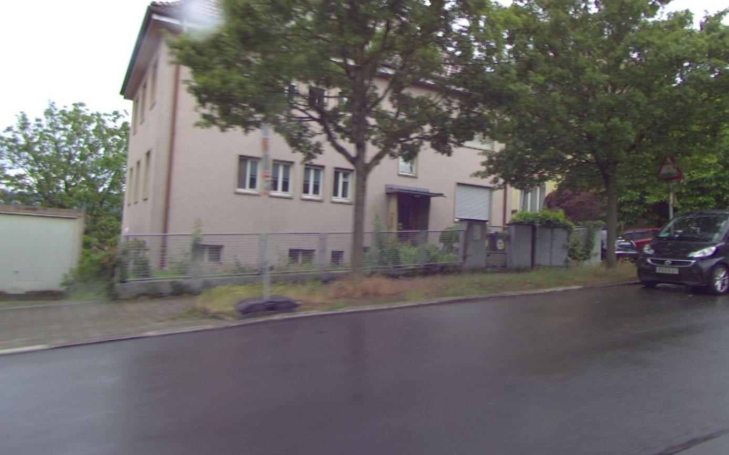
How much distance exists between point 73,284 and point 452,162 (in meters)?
14.0

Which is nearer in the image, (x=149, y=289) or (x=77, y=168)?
(x=149, y=289)

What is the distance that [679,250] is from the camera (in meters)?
10.1

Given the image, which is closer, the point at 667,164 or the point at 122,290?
the point at 122,290

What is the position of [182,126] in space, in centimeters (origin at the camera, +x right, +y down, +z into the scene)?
(-563, -298, 1557)

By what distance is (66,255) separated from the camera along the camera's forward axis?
14649 mm

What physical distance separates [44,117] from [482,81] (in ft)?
101

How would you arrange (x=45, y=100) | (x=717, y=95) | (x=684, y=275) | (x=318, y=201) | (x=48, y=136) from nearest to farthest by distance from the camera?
1. (x=684, y=275)
2. (x=717, y=95)
3. (x=318, y=201)
4. (x=48, y=136)
5. (x=45, y=100)

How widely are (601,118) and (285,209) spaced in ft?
32.6

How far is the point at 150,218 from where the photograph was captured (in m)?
15.2

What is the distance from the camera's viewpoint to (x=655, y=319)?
10.3 meters

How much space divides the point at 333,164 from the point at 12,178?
87.4 ft

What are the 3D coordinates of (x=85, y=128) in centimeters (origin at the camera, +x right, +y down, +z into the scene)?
(-1801, -616, 3245)

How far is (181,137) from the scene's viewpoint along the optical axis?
15.6m

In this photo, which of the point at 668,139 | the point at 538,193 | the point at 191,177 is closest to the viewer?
the point at 668,139

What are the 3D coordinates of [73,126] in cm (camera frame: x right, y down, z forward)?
(-1813, -601, 3124)

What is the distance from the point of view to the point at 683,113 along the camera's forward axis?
11.3 m

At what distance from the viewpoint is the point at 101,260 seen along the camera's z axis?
35.6ft

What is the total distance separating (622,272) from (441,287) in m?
5.20

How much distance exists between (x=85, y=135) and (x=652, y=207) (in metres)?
32.7

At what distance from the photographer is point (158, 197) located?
15.3 metres

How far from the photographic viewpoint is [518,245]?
1588 cm

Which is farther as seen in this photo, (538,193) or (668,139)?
(538,193)
